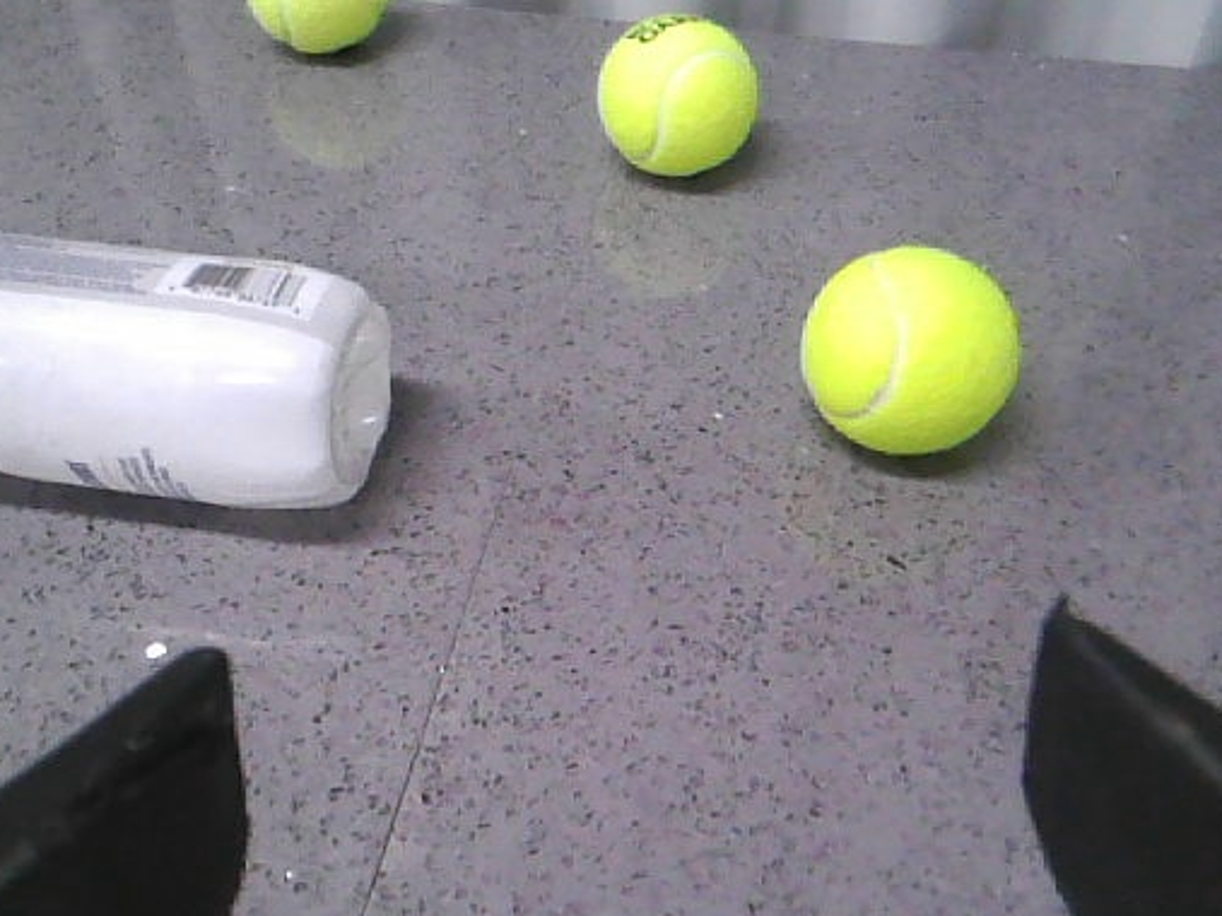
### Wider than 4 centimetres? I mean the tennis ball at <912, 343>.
yes

